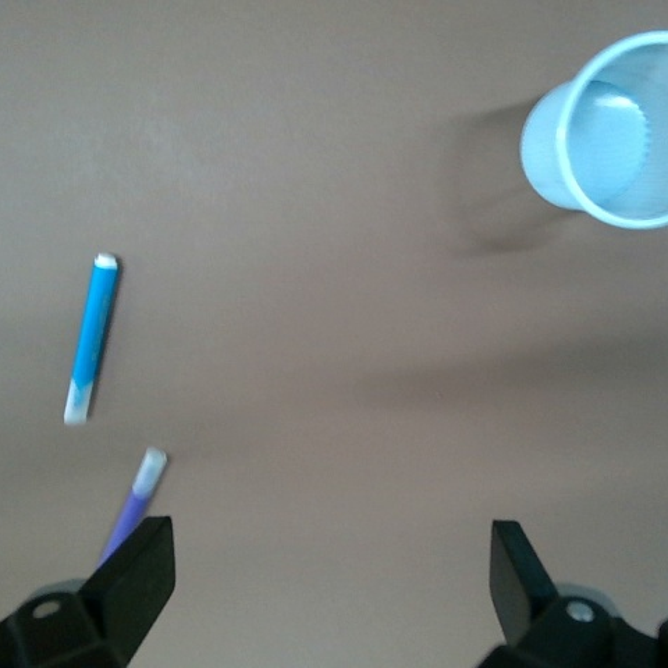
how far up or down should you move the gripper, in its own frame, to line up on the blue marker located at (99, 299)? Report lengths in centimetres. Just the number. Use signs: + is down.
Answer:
-6
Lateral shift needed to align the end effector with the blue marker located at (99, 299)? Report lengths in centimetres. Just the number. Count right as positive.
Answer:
-18
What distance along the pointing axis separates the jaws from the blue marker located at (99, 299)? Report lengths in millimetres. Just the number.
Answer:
229
